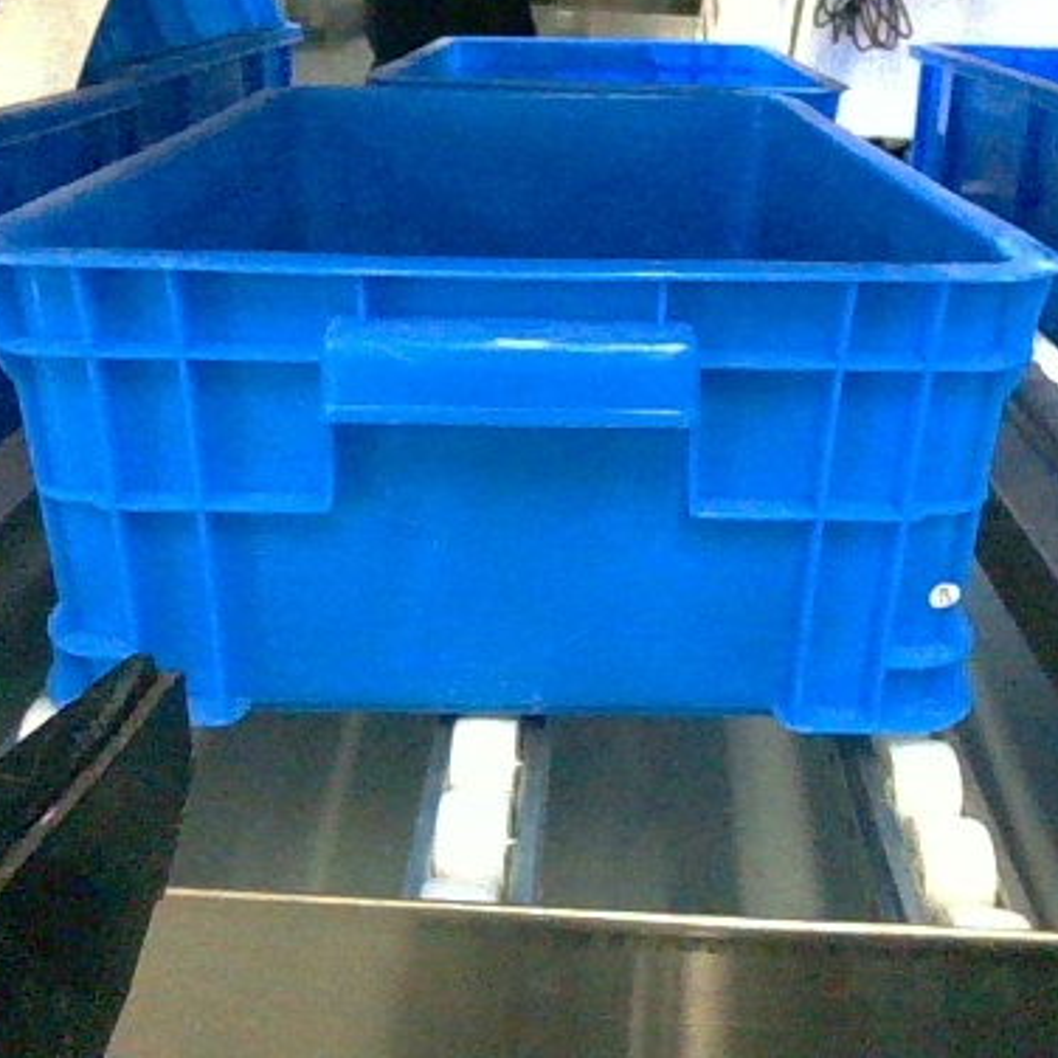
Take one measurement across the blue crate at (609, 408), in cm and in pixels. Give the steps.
True size ≈ 29.4 cm
Endpoints: (22, 403), (1001, 413)
Size in pixels = sqrt((1001 - 22)^2 + (413 - 403)^2) = 979 px
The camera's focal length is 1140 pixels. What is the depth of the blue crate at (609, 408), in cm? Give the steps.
Depth = focal length * true size / size in pixels = 1140 * 29.4 / 979 = 34.2 cm
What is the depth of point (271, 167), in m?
0.65
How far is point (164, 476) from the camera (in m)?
0.35
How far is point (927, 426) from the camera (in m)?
0.34
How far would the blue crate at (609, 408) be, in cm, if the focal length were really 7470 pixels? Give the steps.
Depth = focal length * true size / size in pixels = 7470 * 29.4 / 979 = 224.3 cm
